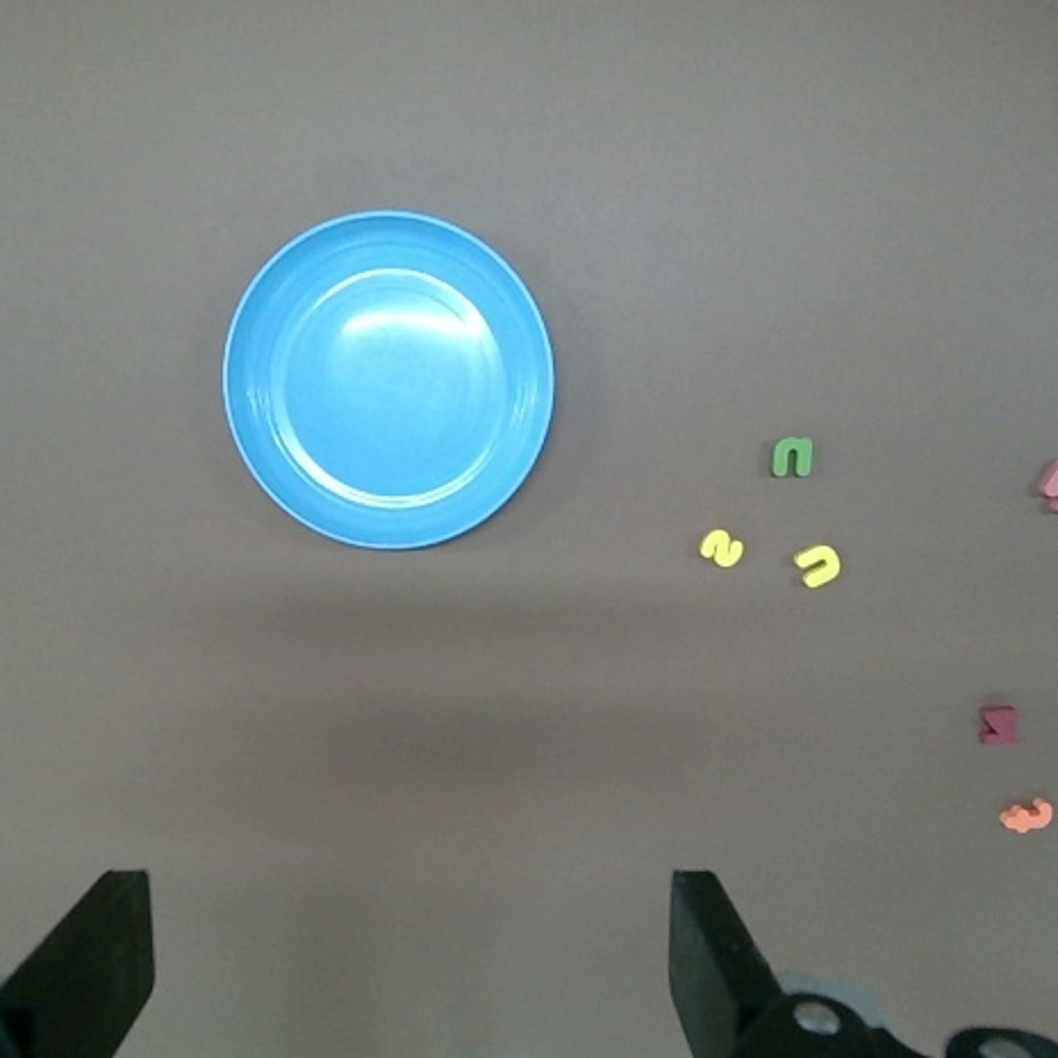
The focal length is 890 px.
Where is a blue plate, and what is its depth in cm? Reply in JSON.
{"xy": [387, 358], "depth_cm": 53.8}
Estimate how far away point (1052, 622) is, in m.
0.561
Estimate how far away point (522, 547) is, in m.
0.561
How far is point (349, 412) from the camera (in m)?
0.544
